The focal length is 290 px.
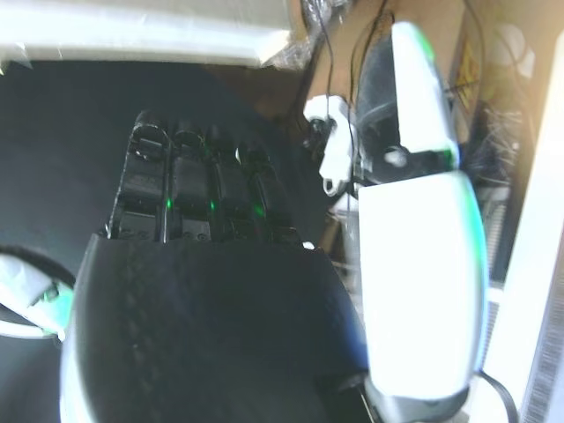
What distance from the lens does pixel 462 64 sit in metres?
0.51

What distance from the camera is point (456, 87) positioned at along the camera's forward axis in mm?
511
